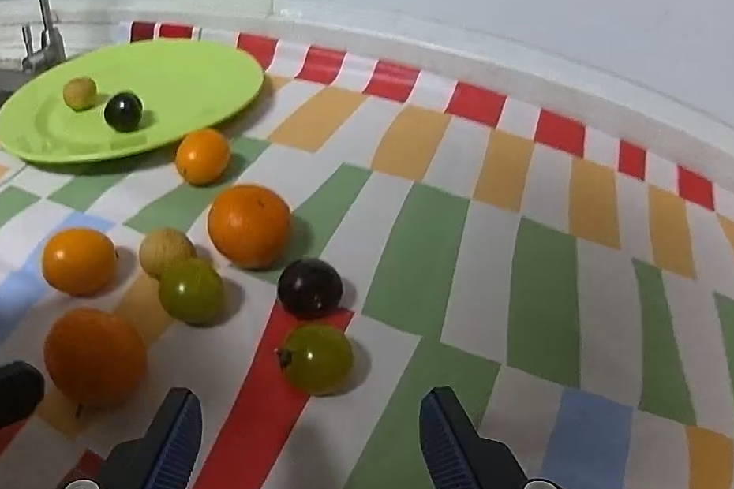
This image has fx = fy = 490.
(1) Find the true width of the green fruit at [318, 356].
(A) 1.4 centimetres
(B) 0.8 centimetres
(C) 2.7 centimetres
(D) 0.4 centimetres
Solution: C
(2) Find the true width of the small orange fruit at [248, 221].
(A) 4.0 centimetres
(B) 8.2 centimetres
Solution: A
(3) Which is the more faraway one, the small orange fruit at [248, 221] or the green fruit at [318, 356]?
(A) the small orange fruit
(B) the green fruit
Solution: A
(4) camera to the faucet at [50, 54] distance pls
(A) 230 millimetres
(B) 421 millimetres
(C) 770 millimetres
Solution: B
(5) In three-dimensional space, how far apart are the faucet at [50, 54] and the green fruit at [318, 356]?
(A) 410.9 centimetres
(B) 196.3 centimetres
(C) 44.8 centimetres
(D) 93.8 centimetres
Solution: C
